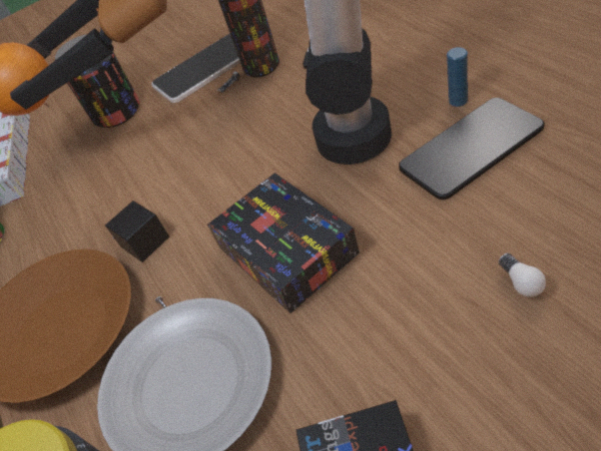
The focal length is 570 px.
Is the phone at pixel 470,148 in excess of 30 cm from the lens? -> Yes
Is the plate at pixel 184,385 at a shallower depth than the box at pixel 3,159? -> Yes
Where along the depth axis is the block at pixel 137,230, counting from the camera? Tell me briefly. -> It's 57.8 cm away.
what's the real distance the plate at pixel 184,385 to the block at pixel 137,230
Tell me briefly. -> I get 17.1 cm.
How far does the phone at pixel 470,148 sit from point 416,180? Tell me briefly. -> 6.8 cm or so.
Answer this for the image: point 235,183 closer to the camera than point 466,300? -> No
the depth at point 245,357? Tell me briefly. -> Roughly 49.1 cm from the viewpoint.
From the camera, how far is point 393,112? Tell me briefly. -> It's 66.6 cm away.
